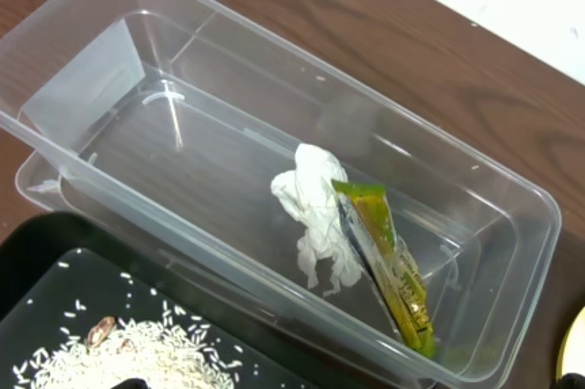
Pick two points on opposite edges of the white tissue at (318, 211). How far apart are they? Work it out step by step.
Real span ≈ 10.2 cm
Edges: (297, 151), (345, 285)
Span in the image = √((345 - 297)² + (285 - 151)²) = 142 px
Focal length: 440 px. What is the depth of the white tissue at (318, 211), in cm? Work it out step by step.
Depth = focal length · real span / span in the image = 440 · 10.2 / 142 = 31.6 cm
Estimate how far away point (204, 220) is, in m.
0.33
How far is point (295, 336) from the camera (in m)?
0.30
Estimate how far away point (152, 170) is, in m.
0.33
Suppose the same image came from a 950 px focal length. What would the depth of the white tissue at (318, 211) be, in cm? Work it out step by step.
Depth = focal length · real span / span in the image = 950 · 10.2 / 142 = 68.2 cm
